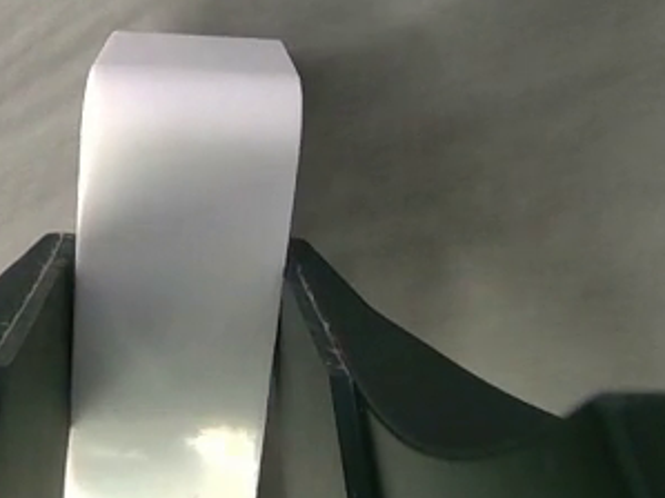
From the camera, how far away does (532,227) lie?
5.99 inches

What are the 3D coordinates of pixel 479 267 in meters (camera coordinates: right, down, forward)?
(0.025, 0.003, 0.159)

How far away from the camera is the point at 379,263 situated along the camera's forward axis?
0.551 ft

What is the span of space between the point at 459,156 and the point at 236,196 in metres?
0.051

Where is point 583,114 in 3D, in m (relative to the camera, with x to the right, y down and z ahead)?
(0.039, -0.022, 0.143)

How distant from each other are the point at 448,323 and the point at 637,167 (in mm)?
43

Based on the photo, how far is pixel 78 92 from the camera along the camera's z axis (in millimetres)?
193

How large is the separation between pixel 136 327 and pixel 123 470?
2.8 cm

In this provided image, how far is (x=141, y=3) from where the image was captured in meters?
0.178

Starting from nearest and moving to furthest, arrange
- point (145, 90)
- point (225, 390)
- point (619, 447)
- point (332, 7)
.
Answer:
1. point (619, 447)
2. point (145, 90)
3. point (225, 390)
4. point (332, 7)

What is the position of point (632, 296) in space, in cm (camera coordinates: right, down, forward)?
(4.7, 0.7, 14.8)

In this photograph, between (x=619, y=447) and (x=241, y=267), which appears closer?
(x=619, y=447)

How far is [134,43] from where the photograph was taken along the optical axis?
0.125m

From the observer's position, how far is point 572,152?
14.6 cm

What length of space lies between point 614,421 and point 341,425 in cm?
4.5

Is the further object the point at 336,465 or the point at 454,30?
the point at 454,30

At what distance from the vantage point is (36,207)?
0.210m

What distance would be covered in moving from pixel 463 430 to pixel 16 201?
16.9 centimetres

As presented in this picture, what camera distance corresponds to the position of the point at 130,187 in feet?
0.377

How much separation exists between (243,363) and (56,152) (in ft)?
0.310

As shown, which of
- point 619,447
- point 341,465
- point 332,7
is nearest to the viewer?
point 619,447

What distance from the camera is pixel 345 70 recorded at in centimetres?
16.0
